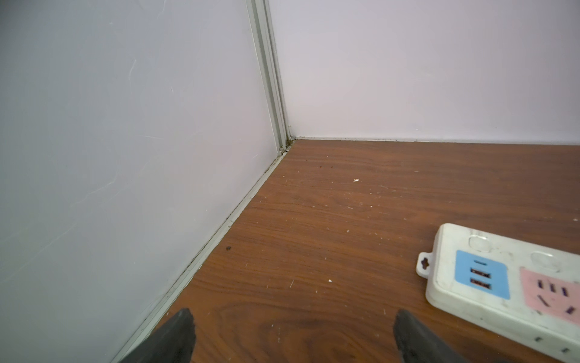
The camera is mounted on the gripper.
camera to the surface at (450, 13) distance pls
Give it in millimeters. 319 millimeters
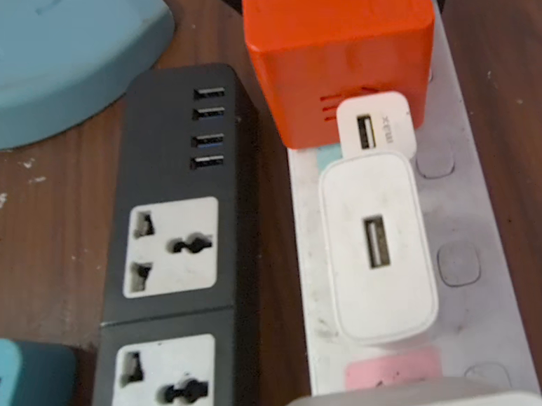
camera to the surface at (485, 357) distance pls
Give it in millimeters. 147 millimeters
